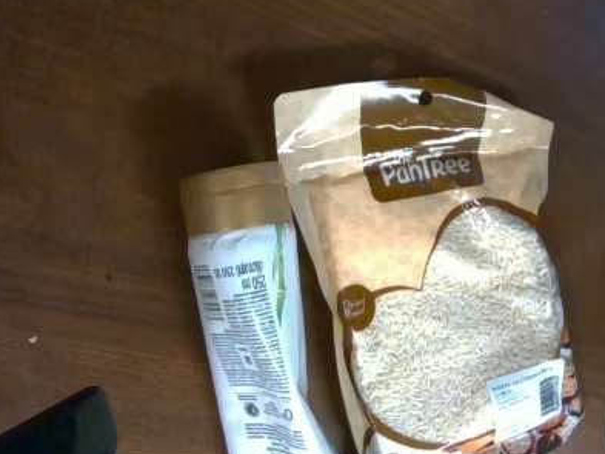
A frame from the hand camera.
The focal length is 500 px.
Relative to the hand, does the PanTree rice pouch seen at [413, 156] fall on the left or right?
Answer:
Right, that's it.
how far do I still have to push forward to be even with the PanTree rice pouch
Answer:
About 193 millimetres.
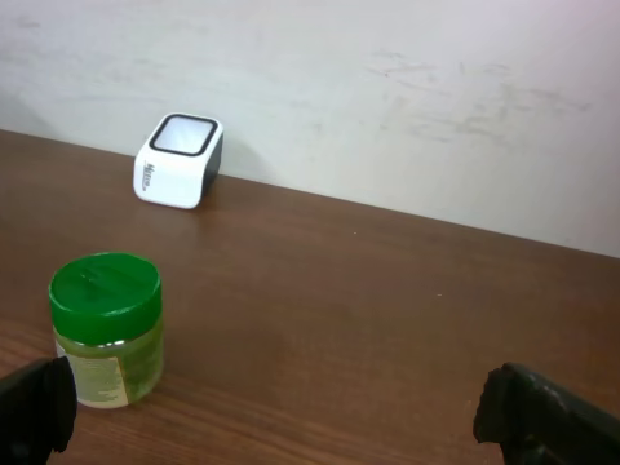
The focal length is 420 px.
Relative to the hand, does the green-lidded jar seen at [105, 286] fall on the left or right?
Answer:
Left, that's it.
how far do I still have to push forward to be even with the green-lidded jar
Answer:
About 148 millimetres.
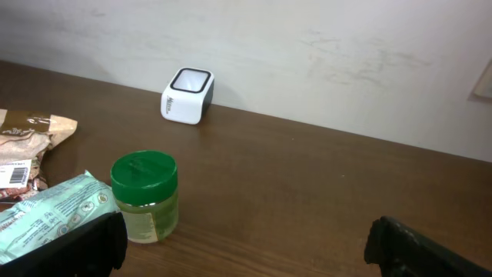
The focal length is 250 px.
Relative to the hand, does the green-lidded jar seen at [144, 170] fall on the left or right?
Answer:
Left, that's it.
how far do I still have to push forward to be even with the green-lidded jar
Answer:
About 148 millimetres.
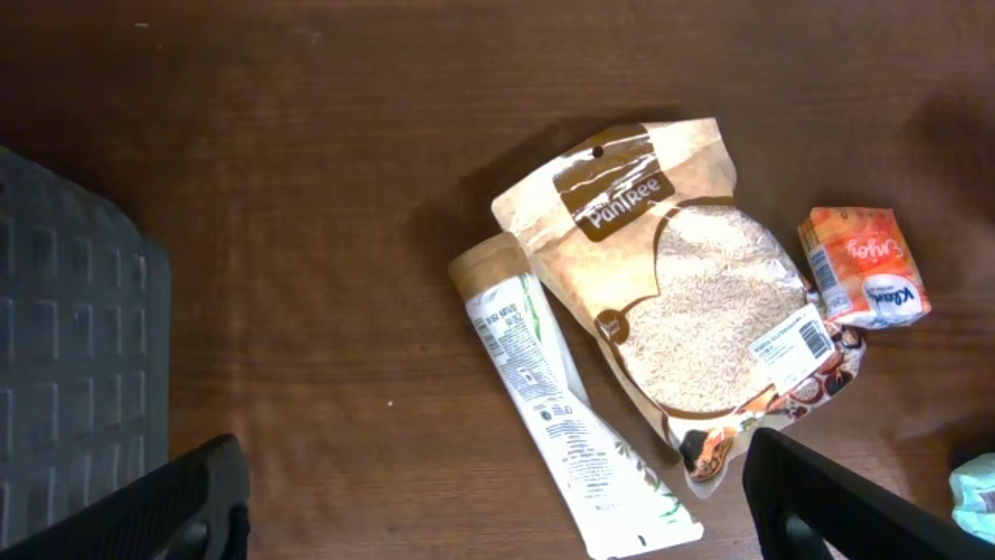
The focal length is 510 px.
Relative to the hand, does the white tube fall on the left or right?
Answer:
Right, that's it.
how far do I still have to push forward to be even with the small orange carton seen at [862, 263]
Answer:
About 215 millimetres.
